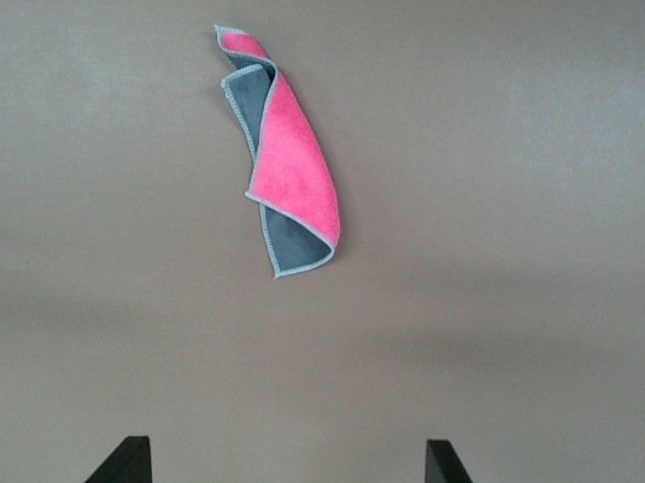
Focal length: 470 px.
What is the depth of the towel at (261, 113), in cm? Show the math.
Actual size ≈ 27.7 cm
Opposite edges: (231, 27), (317, 267)
Size in the image = sqrt((317 - 231)^2 + (267 - 27)^2) = 255 px
Depth = focal length * actual size / size in the image = 470 * 27.7 / 255 = 51.1 cm
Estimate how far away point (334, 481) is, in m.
0.65
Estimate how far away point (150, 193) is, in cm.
54.1
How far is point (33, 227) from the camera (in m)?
0.55
